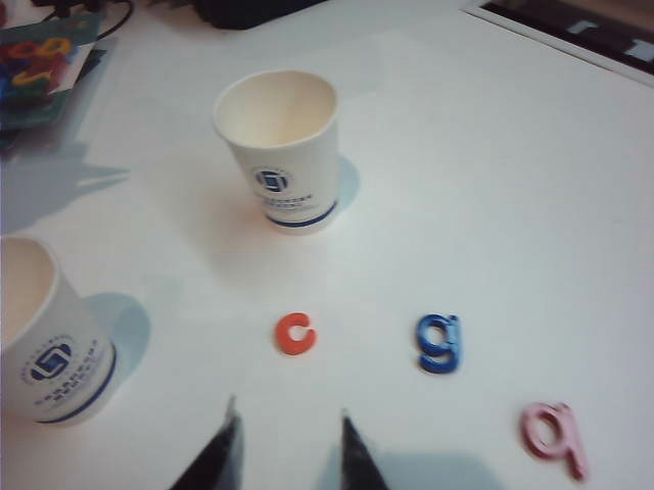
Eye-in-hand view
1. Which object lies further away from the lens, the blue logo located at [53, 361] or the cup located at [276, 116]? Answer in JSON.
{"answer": "cup"}
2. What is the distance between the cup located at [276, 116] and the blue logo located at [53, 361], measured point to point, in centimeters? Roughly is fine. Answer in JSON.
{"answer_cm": 18}
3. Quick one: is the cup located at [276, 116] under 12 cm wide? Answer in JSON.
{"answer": true}
